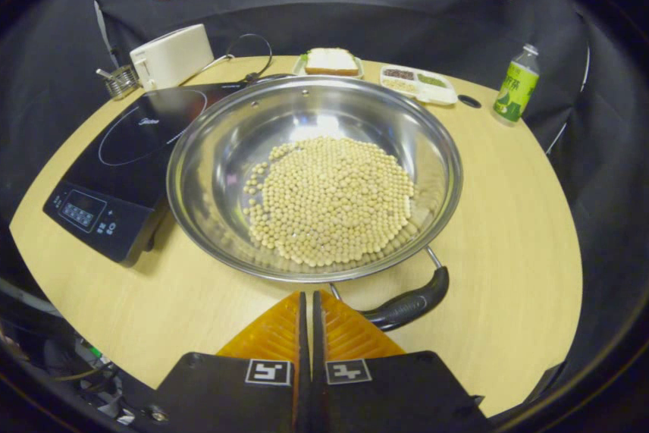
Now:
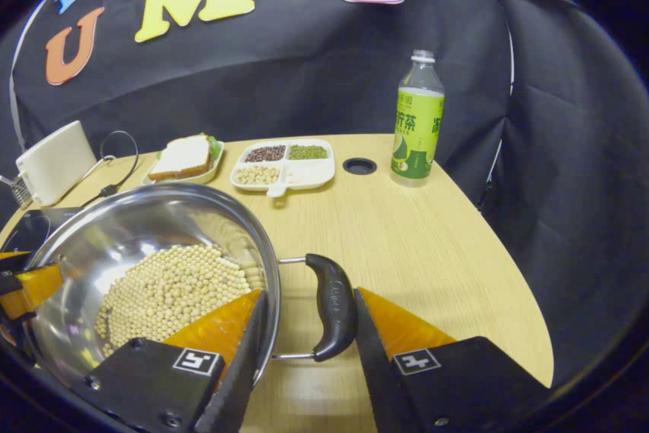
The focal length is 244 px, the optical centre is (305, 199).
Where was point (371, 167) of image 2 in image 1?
[477, 105]
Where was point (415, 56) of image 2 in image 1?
[525, 47]
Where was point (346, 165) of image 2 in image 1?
[460, 98]
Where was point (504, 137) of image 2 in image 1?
[568, 121]
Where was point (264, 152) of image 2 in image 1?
[398, 73]
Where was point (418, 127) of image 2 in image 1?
[519, 89]
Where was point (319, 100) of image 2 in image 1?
[433, 47]
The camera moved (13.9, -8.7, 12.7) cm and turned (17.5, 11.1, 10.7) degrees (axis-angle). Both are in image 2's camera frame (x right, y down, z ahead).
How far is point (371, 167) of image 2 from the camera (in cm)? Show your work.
In image 1: (477, 105)
Lens distortion: too large to triangulate
Depth ≈ 38.3 cm
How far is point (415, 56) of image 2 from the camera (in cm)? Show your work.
In image 1: (525, 47)
Lens distortion: too large to triangulate
Depth ≈ 23.6 cm
